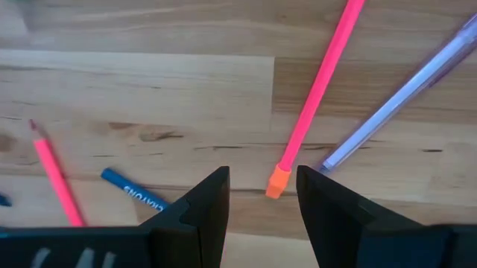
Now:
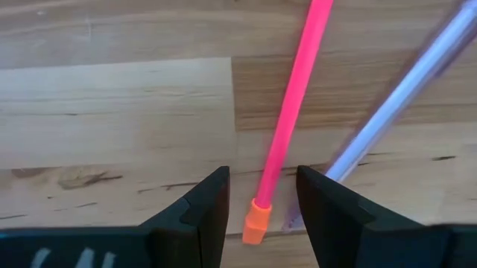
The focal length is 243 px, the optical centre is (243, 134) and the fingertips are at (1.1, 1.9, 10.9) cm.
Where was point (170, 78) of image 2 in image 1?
[229, 68]
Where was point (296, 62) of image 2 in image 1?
[322, 65]
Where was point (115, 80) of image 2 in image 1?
[190, 66]
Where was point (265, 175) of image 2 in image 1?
[289, 147]
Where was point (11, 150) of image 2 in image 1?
[111, 109]
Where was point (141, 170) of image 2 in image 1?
[199, 133]
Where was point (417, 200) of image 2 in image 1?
[407, 182]
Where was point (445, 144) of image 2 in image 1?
[434, 139]
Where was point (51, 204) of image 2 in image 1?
[132, 150]
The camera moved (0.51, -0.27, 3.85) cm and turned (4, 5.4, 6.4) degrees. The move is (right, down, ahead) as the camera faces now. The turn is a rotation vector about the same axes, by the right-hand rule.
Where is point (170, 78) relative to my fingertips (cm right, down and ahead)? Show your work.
In image 1: (229, 68)
Lens distortion: small
Corrected for the turn = (229, 68) rotated by (-4, -5.4, -6.4) degrees = (200, 88)
Disparity in x = 200 − 170 = 30 px
Pixels from centre = 200 − 243 = -43 px
Depth = (focal length × move right − pixels from centre × move ahead) ÷ disparity = (243 × 0.51 − (-43) × 3.85) ÷ 30 = (123.93 − (-165.55)) ÷ 30 = 289.48 ÷ 30 = 9.6 cm
Right of the camera = (x − centre x) × depth ÷ focal length = (170 − 243) × 9.6 ÷ 243 = -2.9 cm
Down from the camera = (y − centre y) × depth ÷ focal length = (78 − 134) × 9.6 ÷ 243 = -2.2 cm
Offset = (right, down, depth) − fingertips = (-2.9, -2.2, 9.6) − (1.1, 1.9, 10.9) = (-4.0, -4.1, -1.3) cm
Would the fingertips close on that exact spot? no
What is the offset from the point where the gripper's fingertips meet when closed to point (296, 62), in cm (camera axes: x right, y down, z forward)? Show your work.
In image 1: (322, 65)
Lens distortion: small
Corrected for the turn = (322, 65) rotated by (-4, -5.4, -6.4) degrees = (289, 78)
Disparity in y = 78 − 62 = 16 px
Pixels from centre = 78 − 134 = -56 px
Depth = (focal length × move down − pixels from centre × move ahead) ÷ disparity = (243 × (-0.27) − (-56) × 3.85) ÷ 16 = (-65.61 − (-215.6)) ÷ 16 = 149.99 ÷ 16 = 9.4 cm
Right of the camera = (x − centre x) × depth ÷ focal length = (296 − 243) × 9.4 ÷ 243 = 2.1 cm
Down from the camera = (y − centre y) × depth ÷ focal length = (62 − 134) × 9.4 ÷ 243 = -2.8 cm
Offset = (right, down, depth) − fingertips = (2.1, -2.8, 9.4) − (1.1, 1.9, 10.9) = (1.0, -4.7, -1.5) cm
Would the fingertips close on that exact spot? no
